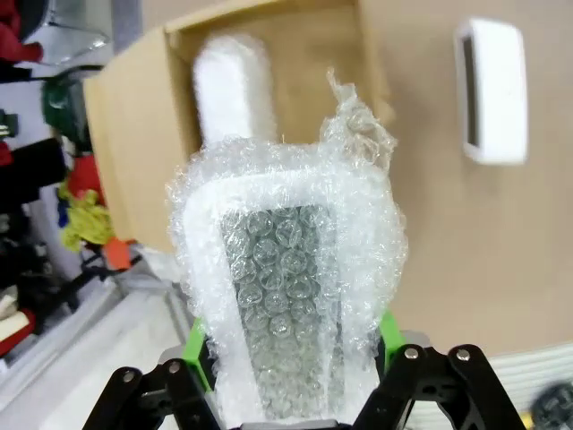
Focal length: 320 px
### Check whether the distance from the camera to the box at <134, 134> is below 200 mm.
Options: No | Yes
No

### Tell me which of point <53, 107> and point <568, 197> is more distant from the lens.
Options: point <568, 197> | point <53, 107>
point <53, 107>

### Which is further off, point <238, 24> or point <115, 270>?
Options: point <238, 24> | point <115, 270>
point <115, 270>

### So how far is point <568, 197> from the box at <134, 134>?
Options: 206 mm | 331 mm | 129 mm | 530 mm
530 mm

### Distance of point <175, 128> from the lens?
Options: 136 mm | 292 mm
292 mm

